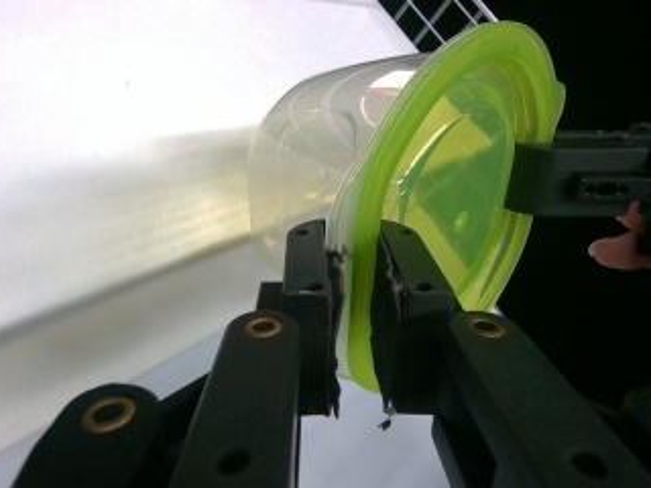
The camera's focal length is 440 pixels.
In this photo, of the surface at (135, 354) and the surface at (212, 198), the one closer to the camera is the surface at (135, 354).
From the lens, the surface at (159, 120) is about 41.2 cm away.
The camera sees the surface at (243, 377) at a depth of 6.0 cm.
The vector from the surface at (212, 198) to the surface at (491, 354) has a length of 36.3 cm.
